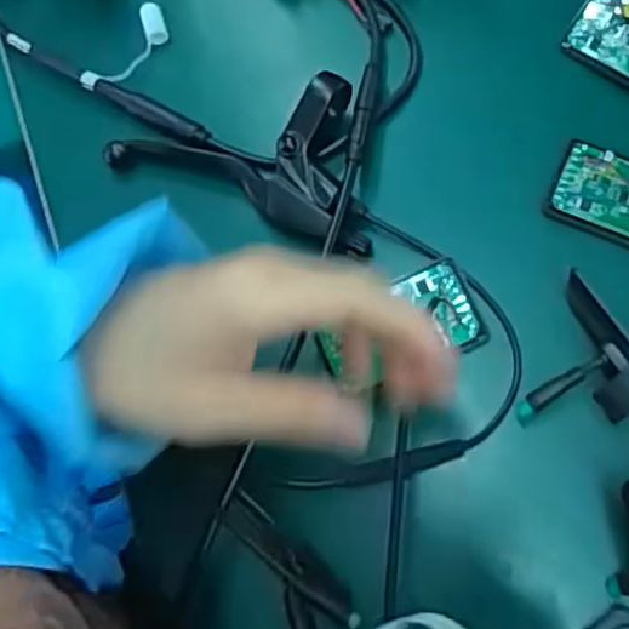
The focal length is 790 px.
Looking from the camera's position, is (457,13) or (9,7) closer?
(457,13)

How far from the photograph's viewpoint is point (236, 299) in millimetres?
261

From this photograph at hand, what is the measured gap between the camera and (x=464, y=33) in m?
0.455

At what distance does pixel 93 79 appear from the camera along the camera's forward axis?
46.1cm

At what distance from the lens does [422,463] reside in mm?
395

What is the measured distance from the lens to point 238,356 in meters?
0.269

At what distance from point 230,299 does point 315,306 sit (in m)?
0.027

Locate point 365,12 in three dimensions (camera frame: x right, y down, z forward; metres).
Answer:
(0.029, -0.179, 0.449)

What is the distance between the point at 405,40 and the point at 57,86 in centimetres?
20.5

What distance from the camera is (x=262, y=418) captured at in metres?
0.274

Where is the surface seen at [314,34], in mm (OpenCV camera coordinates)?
(-1, -180, 493)

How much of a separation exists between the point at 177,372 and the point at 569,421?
0.210m

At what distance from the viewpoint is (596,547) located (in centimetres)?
37.0

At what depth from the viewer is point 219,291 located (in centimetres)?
26.3

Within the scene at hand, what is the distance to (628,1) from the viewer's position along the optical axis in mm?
402

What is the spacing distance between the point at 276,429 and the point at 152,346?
49 millimetres

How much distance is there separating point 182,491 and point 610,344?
23.0 centimetres

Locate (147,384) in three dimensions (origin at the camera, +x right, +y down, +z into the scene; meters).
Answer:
(-0.052, 0.021, 0.271)

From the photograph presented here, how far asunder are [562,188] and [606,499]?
0.155 m
